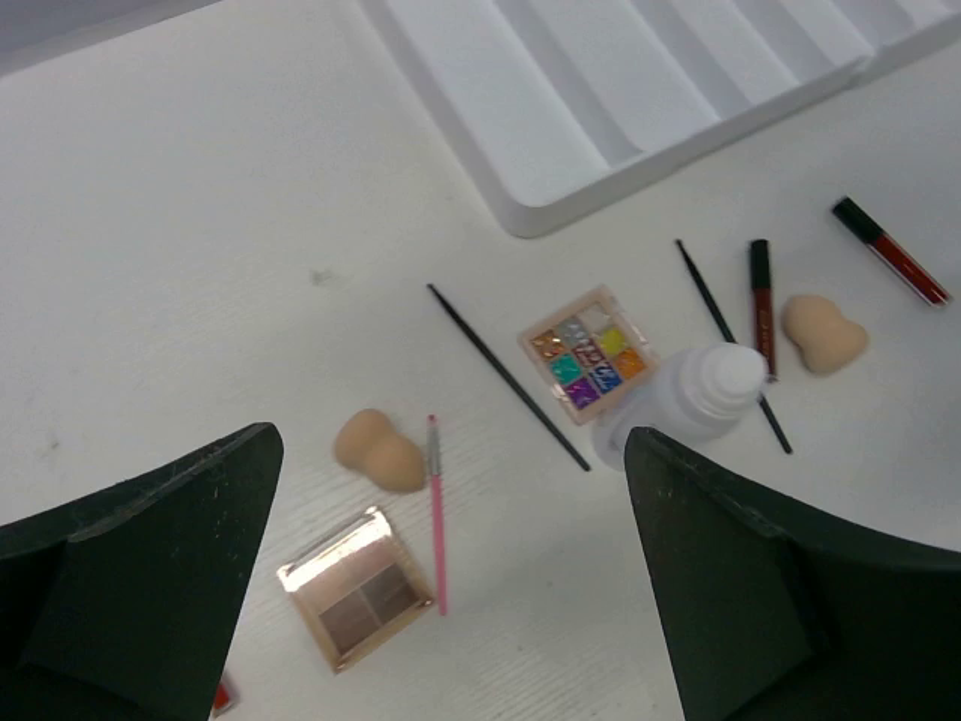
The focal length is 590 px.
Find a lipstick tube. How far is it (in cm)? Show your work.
Position in the image: (846, 211)
Opposite edges: (838, 203), (945, 304)
Span in the image = √((945 − 838)² + (304 − 203)²) = 147 px
True span ≈ 10.1 cm
Depth = focal length × true span ÷ span in the image = 590 × 10.1 ÷ 147 = 40.5 cm
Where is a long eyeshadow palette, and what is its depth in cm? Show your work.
Position in the image: (589, 352)
Opposite edges: (550, 382), (631, 325)
Span in the image = √((631 − 550)² + (382 − 325)²) = 99 px
True span ≈ 6.9 cm
Depth = focal length × true span ÷ span in the image = 590 × 6.9 ÷ 99 = 41.1 cm
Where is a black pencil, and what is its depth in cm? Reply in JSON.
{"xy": [455, 316], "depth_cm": 39.1}
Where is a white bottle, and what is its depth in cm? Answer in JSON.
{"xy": [701, 389], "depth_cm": 23.4}
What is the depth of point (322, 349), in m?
0.382
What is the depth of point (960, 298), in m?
0.417
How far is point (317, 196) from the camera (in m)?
0.415
